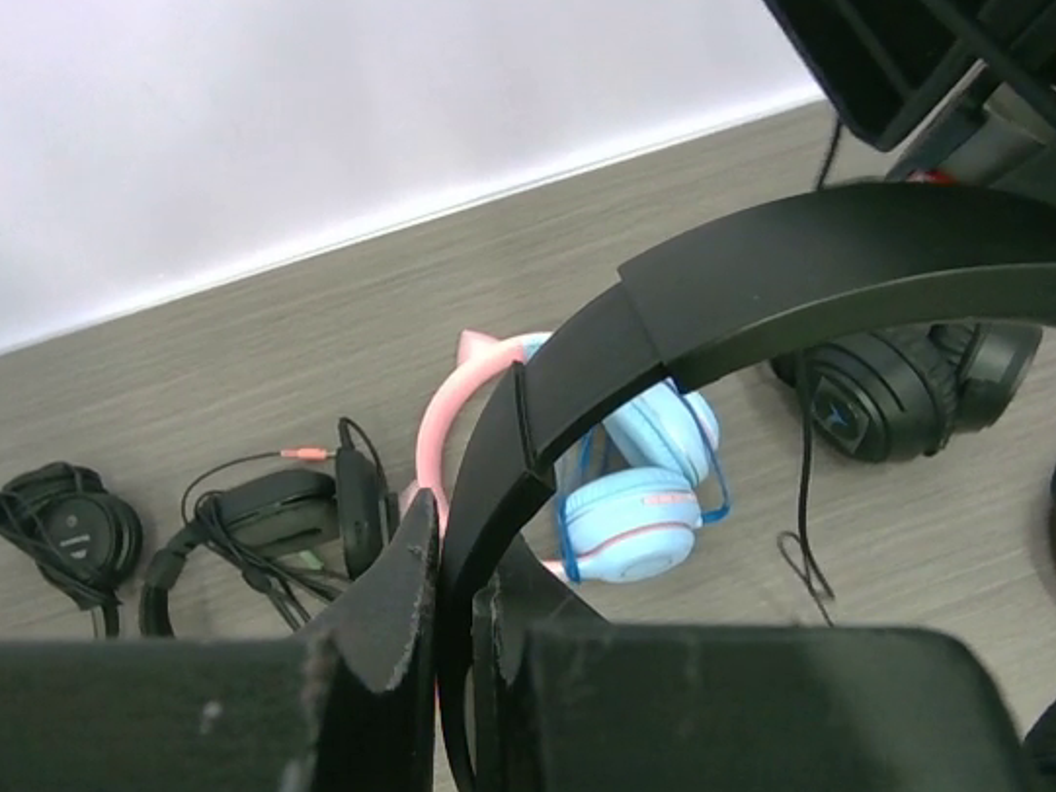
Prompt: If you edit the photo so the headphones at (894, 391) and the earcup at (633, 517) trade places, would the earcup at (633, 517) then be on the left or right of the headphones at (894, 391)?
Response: Right.

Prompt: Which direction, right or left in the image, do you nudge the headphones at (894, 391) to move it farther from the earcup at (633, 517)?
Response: Right.

